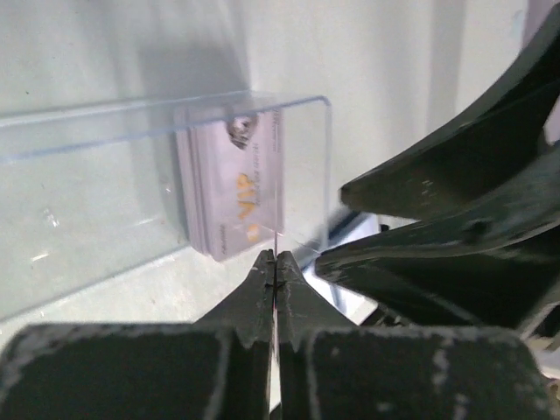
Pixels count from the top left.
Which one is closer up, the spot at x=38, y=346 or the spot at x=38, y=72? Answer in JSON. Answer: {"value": "spot at x=38, y=346"}
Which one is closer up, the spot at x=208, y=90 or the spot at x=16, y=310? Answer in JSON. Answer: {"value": "spot at x=16, y=310"}
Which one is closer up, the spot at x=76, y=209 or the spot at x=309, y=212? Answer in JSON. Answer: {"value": "spot at x=76, y=209"}
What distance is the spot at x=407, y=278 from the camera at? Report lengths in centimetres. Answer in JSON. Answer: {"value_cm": 14.5}
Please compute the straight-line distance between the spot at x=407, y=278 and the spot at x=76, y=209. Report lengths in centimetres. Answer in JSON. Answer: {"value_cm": 15.6}
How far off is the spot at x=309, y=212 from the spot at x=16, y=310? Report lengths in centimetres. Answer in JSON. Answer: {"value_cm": 20.5}
